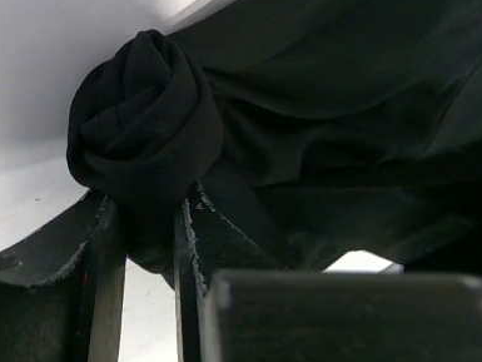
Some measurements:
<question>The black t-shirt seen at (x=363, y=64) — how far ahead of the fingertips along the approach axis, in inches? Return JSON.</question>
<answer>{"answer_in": 2.2}</answer>
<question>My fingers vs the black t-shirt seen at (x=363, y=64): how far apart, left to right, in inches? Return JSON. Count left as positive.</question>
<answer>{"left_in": -3.1}</answer>
